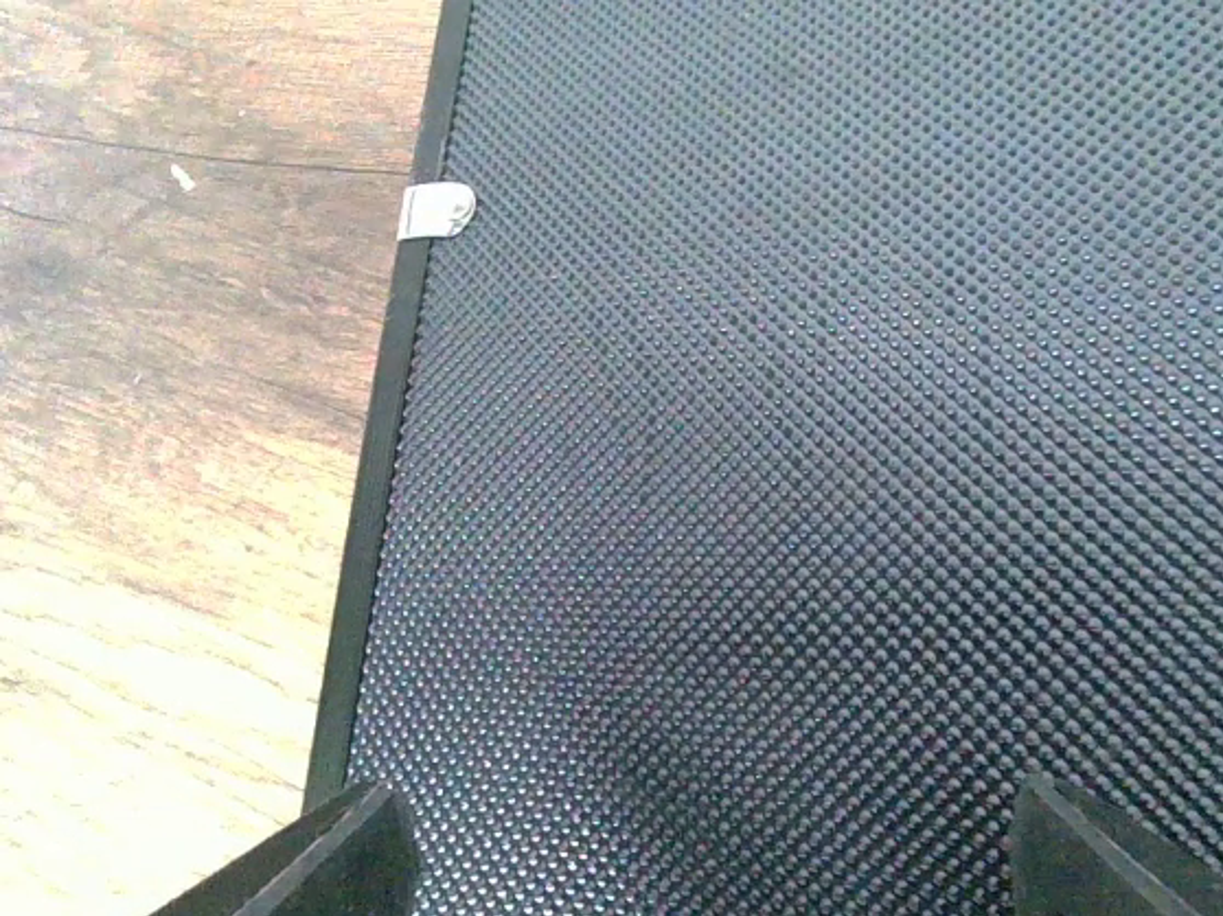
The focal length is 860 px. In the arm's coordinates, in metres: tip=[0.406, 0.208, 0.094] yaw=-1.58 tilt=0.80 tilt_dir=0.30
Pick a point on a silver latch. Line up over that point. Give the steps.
Silver latch: at (435, 209)
Where the gripper would land: (747, 830)
Error right in the picture ≈ -0.056 m
Error up in the picture ≈ 0.105 m
Picture right, in the arm's axes = (cos(yaw), sin(yaw)) = (cos(-1.58), sin(-1.58)) = (-0.009, -1.000)
Picture up, in the arm's axes = (-sin(yaw), cos(yaw)) = (1.000, -0.009)
Move = error right × picture right + error up × picture up = -0.056 × (-0.009, -1.000) + 0.105 × (1.000, -0.009) = (0.106, 0.055) m
New position = tip + move = (0.406, 0.208) + (0.106, 0.055) = (0.512, 0.263) m
Length of the move = √(0.106² + 0.055²) = 0.119 m
Already lined up (within 0.02 m)? 0.119 ≥ 0.02, so no
